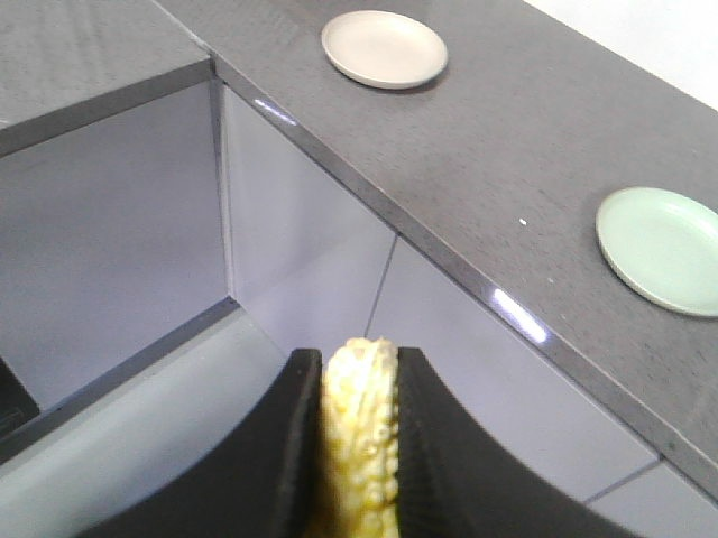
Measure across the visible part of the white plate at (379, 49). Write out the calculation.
True span: about 19.0 cm
Edges: (322, 43), (446, 56)
Span in pixels = sqrt((446 - 322)^2 + (56 - 43)^2) = 125 px
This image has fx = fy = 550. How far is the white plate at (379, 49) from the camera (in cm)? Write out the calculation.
Depth = focal length * true span / span in pixels = 550 * 19.0 / 125 = 83.6 cm
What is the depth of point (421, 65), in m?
0.85
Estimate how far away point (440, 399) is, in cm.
9.4
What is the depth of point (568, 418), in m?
0.64
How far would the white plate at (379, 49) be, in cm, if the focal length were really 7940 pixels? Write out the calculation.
Depth = focal length * true span / span in pixels = 7940 * 19.0 / 125 = 1206.9 cm
